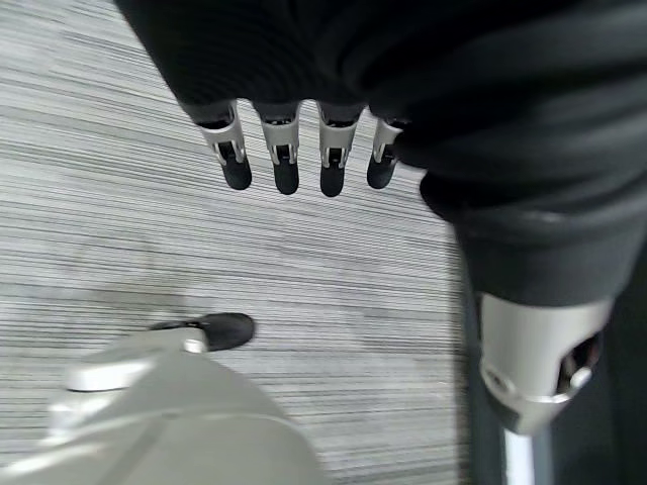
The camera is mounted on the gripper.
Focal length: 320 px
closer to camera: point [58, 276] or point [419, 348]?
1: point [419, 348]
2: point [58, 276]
2
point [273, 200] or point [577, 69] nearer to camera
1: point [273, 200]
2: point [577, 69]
2
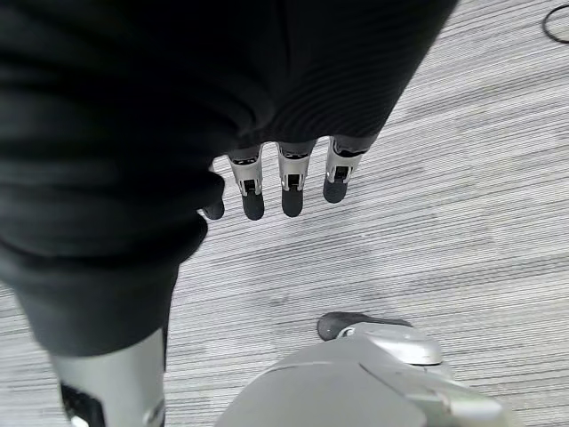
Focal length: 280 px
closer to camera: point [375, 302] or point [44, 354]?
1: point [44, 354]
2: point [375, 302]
2
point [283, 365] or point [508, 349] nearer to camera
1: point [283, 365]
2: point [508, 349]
1
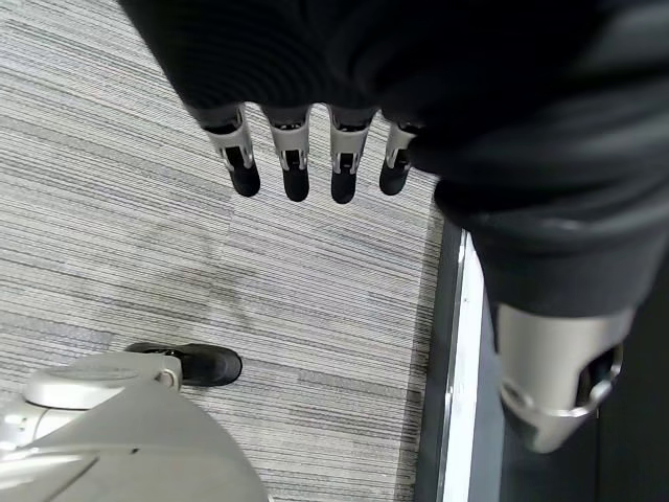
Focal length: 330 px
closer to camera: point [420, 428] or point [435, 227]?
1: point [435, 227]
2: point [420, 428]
2
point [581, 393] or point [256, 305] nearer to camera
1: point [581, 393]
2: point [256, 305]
1
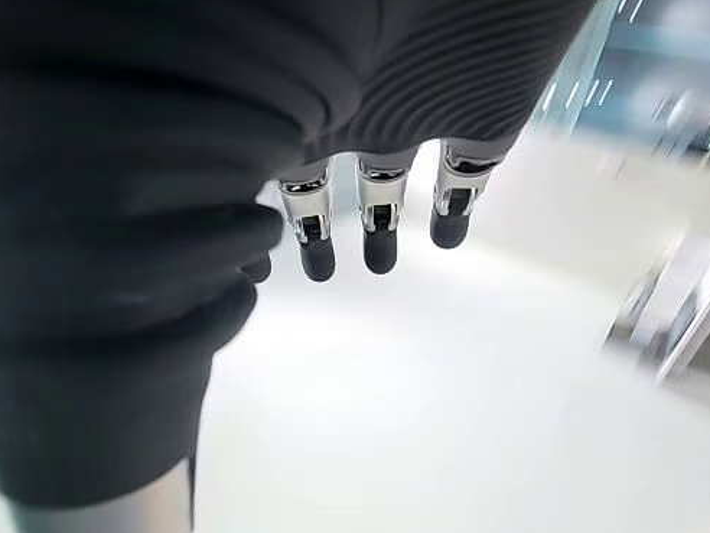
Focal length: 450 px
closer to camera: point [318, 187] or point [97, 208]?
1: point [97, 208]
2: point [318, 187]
1
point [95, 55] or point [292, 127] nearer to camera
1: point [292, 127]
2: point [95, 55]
2
